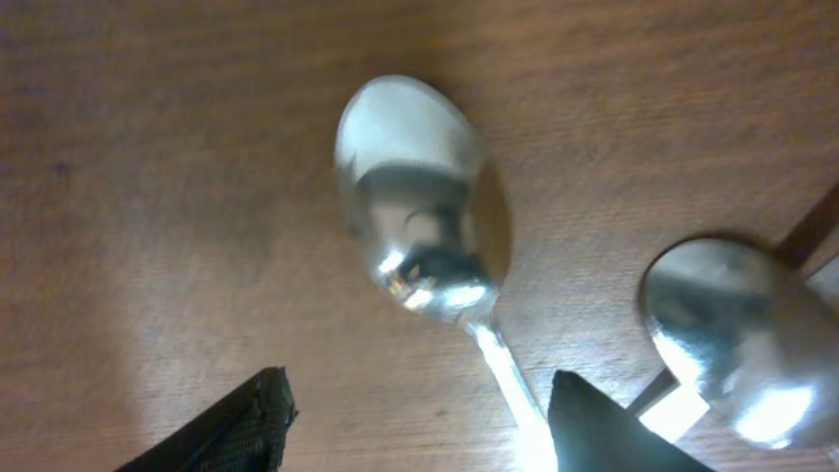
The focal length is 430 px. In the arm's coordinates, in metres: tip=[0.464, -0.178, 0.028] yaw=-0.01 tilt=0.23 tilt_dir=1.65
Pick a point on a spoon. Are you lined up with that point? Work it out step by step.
Spoon: pixel (417, 181)
Spot straight below the gripper: (418, 327)
Error right in the image ~ 0.000 m
Error up in the image ~ 0.044 m
Image right, in the arm's axes = (cos(yaw), sin(yaw)) = (cos(-0.01), sin(-0.01)) = (1.000, -0.010)
Image up, in the arm's axes = (-sin(yaw), cos(yaw)) = (0.010, 1.000)
Move = error right * image right + error up * image up = 0.000 * (1.000, -0.010) + 0.044 * (0.010, 1.000) = (0.000, 0.044) m
New position = tip + move = (0.464, -0.178) + (0.000, 0.044) = (0.464, -0.134) m
Length of the move = sqrt(0.000**2 + 0.044**2) = 0.044 m
Lined up (within 0.02 m)? 0.044 >= 0.02, so no
